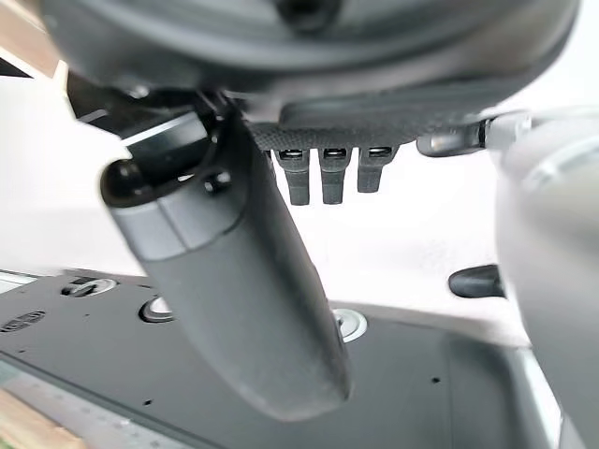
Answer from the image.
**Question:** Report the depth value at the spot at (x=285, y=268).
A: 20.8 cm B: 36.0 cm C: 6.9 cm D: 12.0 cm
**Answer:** C

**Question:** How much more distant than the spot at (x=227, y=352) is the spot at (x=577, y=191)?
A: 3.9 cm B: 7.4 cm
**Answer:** B

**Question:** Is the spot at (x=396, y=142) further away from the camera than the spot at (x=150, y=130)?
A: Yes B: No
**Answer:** A

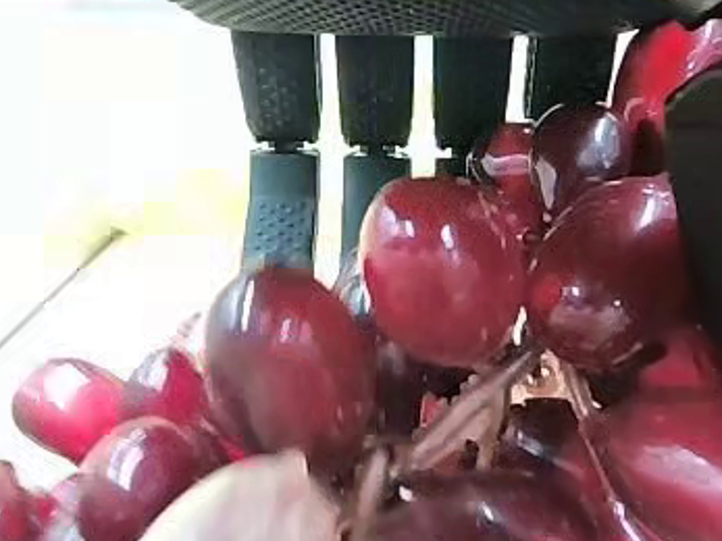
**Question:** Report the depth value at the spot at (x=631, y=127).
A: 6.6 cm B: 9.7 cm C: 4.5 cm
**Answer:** B

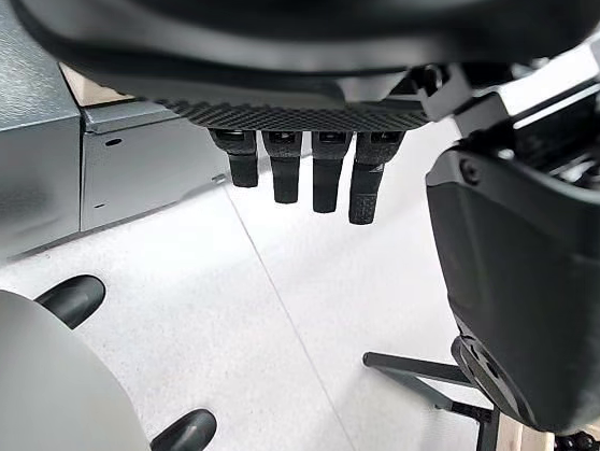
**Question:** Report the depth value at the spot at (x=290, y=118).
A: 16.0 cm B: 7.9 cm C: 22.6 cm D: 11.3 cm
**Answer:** B

